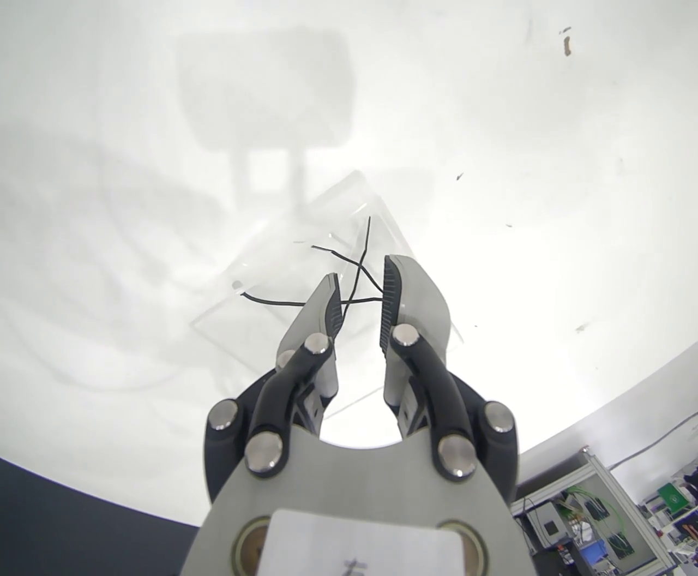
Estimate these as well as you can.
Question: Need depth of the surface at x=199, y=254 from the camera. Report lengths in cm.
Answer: Estimated at 13.5 cm.

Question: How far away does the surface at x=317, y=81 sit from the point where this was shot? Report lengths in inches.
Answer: Roughly 4.2 in from the viewpoint.

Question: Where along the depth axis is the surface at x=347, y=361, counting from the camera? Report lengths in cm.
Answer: 19.1 cm from the camera.

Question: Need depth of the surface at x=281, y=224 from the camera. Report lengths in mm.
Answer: 134 mm from the camera.

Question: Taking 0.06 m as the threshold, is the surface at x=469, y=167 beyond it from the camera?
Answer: yes

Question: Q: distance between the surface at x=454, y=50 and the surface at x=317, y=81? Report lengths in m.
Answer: My estimate is 0.061 m.

